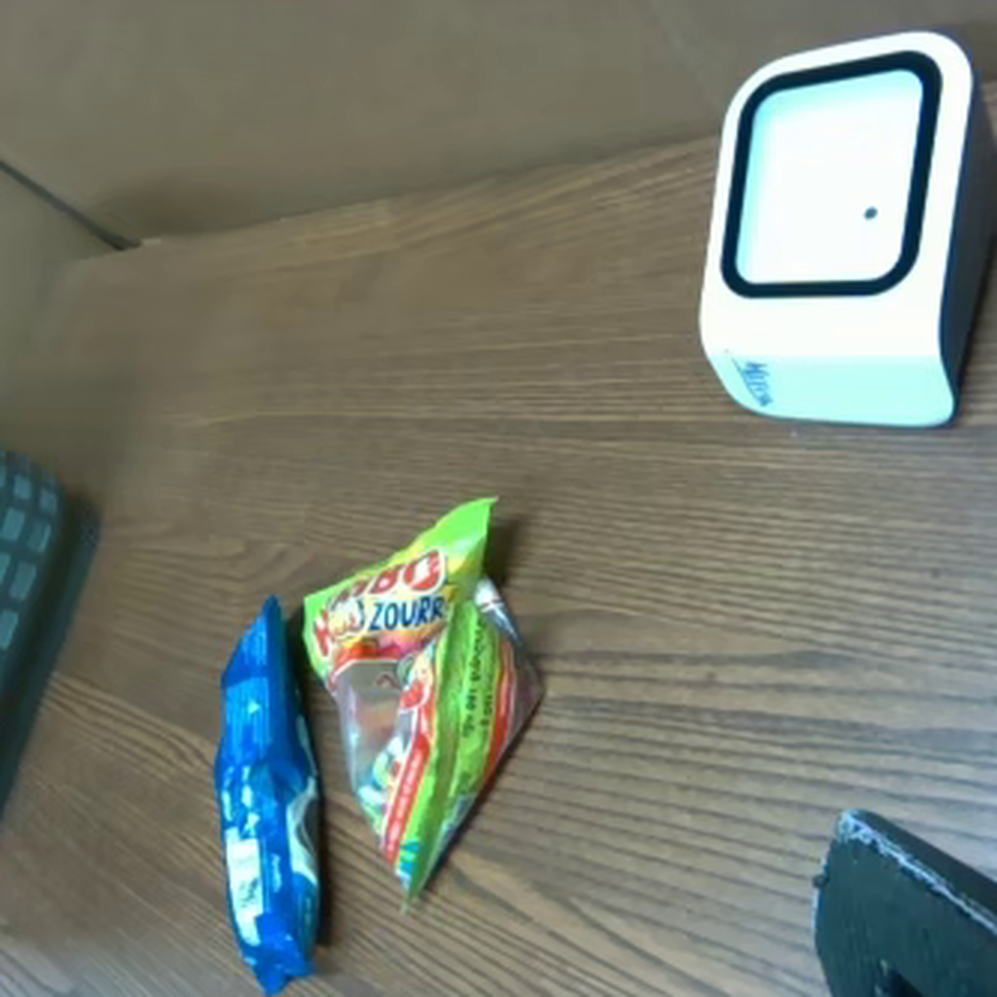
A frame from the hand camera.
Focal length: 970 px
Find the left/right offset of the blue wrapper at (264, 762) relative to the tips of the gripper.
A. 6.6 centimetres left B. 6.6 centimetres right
A
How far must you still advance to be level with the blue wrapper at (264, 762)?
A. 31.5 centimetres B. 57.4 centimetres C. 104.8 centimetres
A
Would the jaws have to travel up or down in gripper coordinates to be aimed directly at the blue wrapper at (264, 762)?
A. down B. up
A
